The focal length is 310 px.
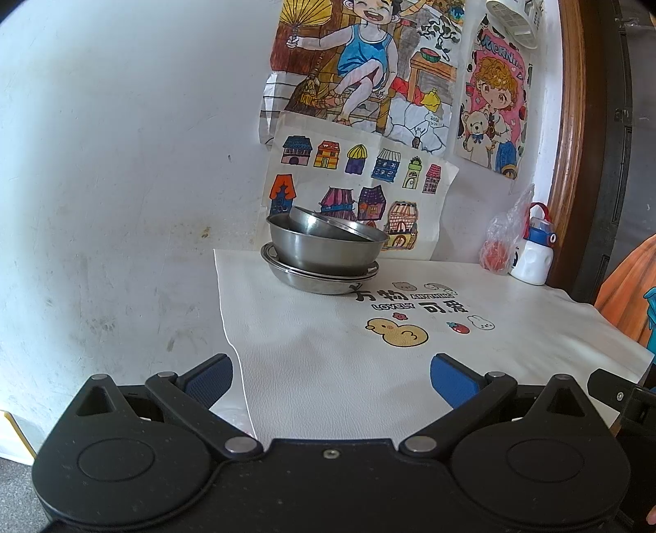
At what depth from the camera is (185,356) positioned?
523mm

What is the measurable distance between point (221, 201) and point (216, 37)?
27.1cm

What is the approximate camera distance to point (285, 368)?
24.1 cm

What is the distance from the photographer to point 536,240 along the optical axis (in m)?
0.604

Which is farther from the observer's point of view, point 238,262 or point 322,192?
point 322,192

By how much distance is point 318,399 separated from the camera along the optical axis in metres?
0.217

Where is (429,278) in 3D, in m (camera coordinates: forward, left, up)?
(0.538, -0.177, 0.010)

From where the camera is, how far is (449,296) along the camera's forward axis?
467mm

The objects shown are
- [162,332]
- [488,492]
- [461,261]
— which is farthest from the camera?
[461,261]

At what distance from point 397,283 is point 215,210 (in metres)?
0.309

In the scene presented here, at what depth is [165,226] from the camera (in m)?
0.424

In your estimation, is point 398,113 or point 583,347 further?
point 398,113

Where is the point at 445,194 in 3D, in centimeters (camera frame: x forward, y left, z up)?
(60.2, -23.9, 18.8)

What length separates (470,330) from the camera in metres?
0.364

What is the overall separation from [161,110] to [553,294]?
0.859 meters

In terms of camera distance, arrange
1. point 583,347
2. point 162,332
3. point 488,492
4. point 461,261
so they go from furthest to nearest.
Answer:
point 461,261, point 162,332, point 583,347, point 488,492

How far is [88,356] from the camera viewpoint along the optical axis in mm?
441

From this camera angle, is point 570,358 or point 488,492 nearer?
point 488,492

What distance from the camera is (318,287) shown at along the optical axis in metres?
0.377

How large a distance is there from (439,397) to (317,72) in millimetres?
482

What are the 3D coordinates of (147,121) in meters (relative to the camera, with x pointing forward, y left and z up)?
(0.346, 0.275, 0.241)

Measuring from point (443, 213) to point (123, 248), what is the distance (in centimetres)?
62.1

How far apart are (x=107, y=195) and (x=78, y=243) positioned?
0.097 m
